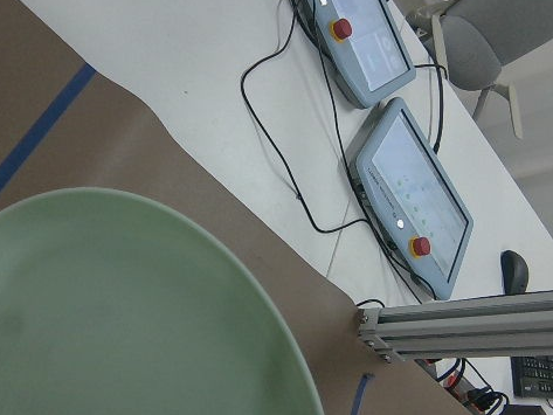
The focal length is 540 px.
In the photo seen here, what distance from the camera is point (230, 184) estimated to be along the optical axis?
2.089ft

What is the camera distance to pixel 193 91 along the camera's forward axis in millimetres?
625

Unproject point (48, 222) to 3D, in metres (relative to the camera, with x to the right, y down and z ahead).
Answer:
(-0.092, 0.006, 0.222)

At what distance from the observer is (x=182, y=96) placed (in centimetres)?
61.4

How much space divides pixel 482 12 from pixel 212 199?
1.43 m

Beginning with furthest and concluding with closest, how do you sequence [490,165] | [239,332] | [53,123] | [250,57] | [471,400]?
[490,165]
[471,400]
[250,57]
[53,123]
[239,332]

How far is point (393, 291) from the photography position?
827 millimetres

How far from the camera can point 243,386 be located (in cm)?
20.7

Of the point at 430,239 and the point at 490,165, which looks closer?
the point at 430,239

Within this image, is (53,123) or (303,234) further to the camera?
(303,234)

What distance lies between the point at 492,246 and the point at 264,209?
0.65m

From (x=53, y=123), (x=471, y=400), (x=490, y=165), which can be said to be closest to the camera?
(x=53, y=123)

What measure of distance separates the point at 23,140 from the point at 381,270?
0.57 m

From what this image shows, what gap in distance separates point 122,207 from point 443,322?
1.241 ft

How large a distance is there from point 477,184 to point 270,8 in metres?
0.61

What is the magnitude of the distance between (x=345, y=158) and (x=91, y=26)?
408 mm

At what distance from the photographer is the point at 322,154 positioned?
2.535 feet

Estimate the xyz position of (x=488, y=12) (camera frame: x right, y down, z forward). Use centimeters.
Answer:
(63.1, -58.3, 159.3)

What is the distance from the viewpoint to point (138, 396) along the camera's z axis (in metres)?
0.21

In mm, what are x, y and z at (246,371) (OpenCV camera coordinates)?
(-11, 62, 208)

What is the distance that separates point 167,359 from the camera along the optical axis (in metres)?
0.21

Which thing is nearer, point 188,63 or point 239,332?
point 239,332

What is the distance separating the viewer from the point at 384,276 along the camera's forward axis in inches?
32.21
